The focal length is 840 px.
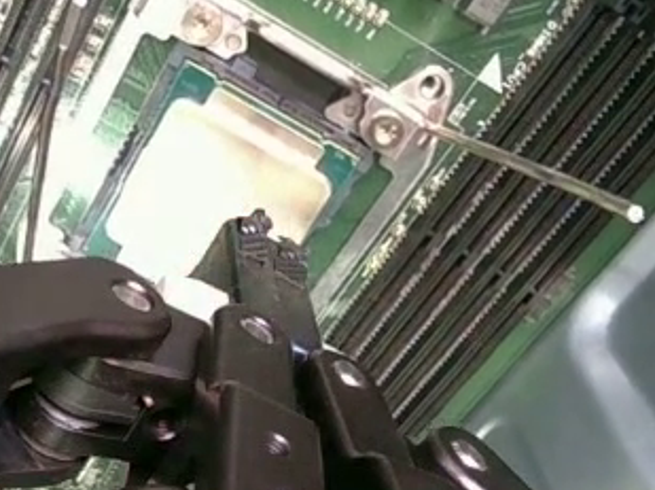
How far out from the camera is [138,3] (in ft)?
0.586

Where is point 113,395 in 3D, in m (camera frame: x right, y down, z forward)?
(-0.028, 0.020, 0.107)

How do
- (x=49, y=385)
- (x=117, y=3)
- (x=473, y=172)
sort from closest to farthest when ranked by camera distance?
(x=49, y=385)
(x=117, y=3)
(x=473, y=172)

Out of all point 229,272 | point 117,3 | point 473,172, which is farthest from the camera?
point 473,172

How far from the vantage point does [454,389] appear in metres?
0.229

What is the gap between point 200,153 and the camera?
0.188m

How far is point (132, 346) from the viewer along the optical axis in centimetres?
10.7

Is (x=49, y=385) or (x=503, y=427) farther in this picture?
(x=503, y=427)

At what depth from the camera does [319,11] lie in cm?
18.6

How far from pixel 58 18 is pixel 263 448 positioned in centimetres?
12.4

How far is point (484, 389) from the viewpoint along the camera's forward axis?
0.756 feet

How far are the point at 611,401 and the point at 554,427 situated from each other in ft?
0.051

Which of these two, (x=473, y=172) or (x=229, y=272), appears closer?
(x=229, y=272)

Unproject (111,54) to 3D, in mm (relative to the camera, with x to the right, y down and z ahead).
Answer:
(-48, -42, 184)

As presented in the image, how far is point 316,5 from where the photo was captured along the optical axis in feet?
0.608

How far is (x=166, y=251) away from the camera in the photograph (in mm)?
198

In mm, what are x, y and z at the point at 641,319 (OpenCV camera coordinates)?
(72, 18, 207)

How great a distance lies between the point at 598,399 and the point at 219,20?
11.9cm

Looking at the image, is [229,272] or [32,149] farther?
[32,149]

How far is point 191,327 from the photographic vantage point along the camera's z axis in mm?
127

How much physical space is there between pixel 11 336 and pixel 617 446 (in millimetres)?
142

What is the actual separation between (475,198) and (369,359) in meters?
0.049

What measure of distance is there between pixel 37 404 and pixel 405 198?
0.120m
